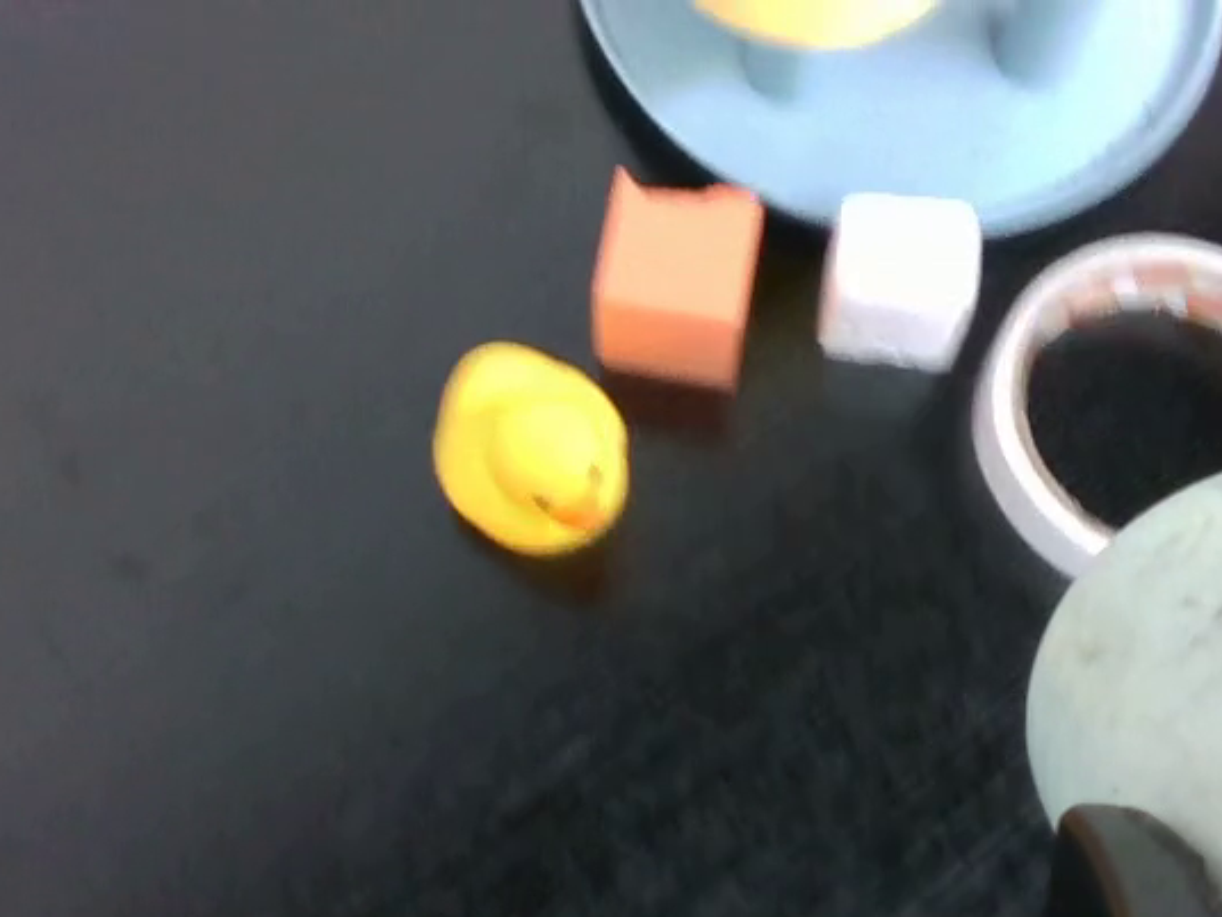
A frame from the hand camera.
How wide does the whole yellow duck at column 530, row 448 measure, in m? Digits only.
0.049
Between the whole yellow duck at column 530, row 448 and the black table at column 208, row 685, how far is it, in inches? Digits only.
3.8
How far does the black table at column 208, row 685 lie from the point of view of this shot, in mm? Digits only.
332
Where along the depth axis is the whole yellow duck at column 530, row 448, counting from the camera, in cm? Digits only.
32.1
